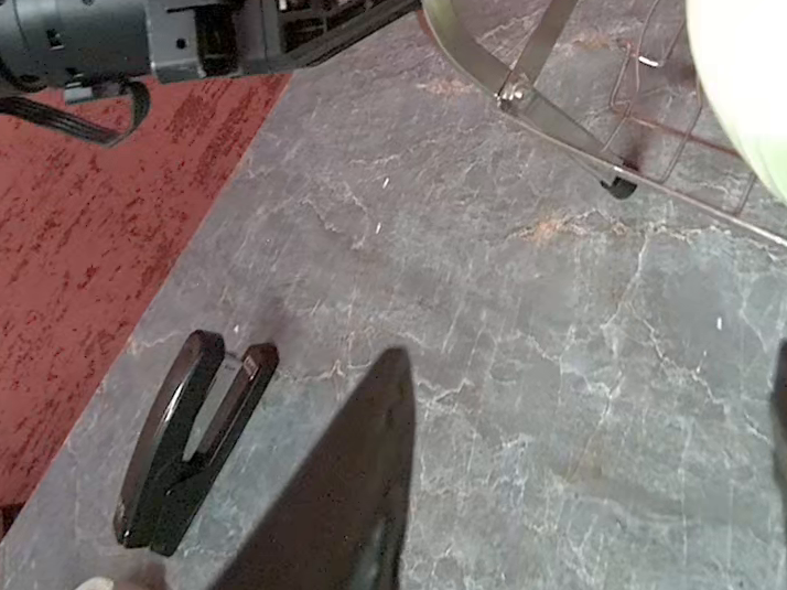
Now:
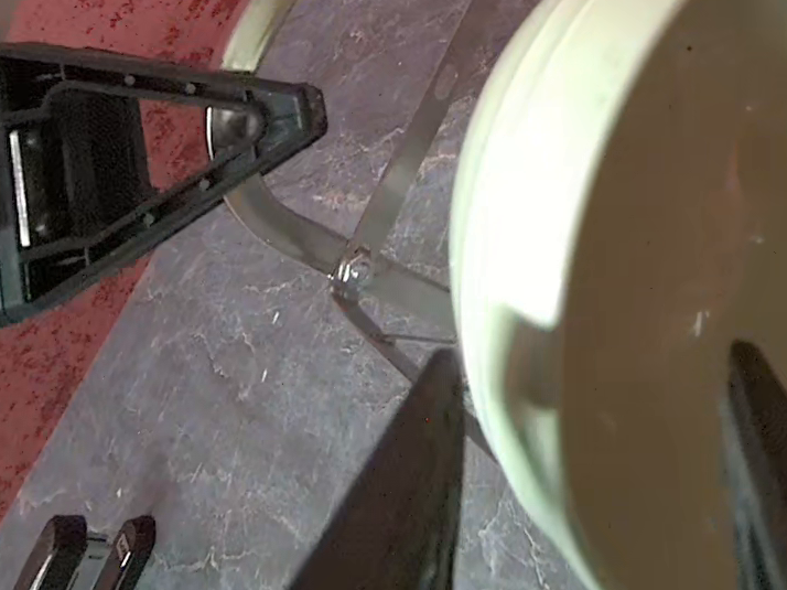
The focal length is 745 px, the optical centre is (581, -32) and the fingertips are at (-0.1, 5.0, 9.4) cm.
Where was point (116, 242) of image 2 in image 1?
[345, 17]
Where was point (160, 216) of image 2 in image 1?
[376, 2]
